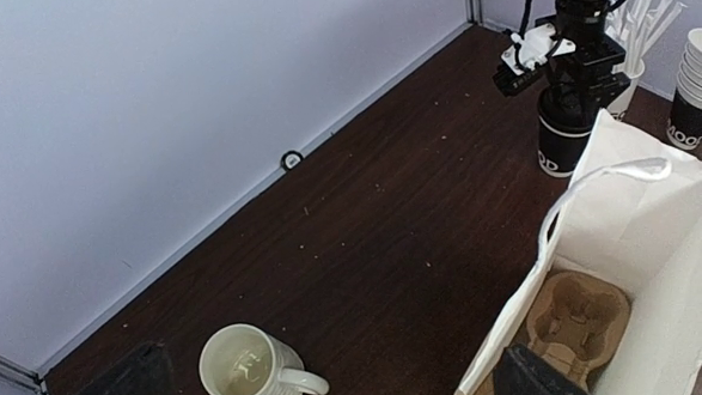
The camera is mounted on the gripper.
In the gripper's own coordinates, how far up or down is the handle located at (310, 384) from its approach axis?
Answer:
It's 10.4 in down.
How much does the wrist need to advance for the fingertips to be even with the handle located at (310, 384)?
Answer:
Close to 6.9 in.
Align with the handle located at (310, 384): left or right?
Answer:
The answer is left.
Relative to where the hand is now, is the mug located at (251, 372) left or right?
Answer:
For the mug located at (251, 372), it's left.
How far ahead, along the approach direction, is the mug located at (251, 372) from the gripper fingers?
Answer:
9.0 in or so.
